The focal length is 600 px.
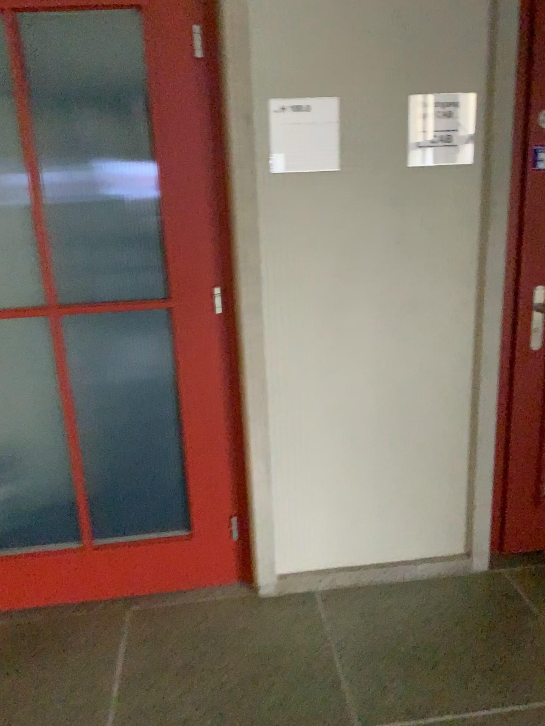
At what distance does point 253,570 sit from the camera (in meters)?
2.24

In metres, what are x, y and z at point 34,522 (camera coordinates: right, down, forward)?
(-0.98, 0.69, 2.49)

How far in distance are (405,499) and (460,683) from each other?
0.62 metres

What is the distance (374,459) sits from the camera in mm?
2166

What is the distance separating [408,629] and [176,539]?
870 mm

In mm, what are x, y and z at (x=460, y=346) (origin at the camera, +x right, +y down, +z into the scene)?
(652, -31, 2088)

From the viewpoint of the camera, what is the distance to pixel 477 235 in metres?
1.99

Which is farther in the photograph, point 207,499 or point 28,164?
point 207,499

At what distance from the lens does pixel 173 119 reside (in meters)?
1.85

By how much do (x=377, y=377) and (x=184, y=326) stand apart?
0.68 metres

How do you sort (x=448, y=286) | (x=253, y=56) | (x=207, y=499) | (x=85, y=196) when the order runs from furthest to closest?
(x=207, y=499) → (x=448, y=286) → (x=85, y=196) → (x=253, y=56)

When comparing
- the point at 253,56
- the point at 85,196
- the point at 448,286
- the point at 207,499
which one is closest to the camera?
the point at 253,56

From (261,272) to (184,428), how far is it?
24.0 inches

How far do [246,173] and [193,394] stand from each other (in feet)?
2.48

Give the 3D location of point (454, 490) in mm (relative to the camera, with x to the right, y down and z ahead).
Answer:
(678, 503, 2238)

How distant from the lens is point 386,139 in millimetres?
1878

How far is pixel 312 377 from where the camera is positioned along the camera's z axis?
81.1 inches

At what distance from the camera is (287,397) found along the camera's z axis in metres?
2.07

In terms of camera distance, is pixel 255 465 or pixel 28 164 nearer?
pixel 28 164

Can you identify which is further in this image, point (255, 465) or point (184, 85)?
point (255, 465)

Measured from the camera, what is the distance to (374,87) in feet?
6.02

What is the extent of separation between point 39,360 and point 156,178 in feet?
4.31

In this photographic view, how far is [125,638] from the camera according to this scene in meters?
2.05
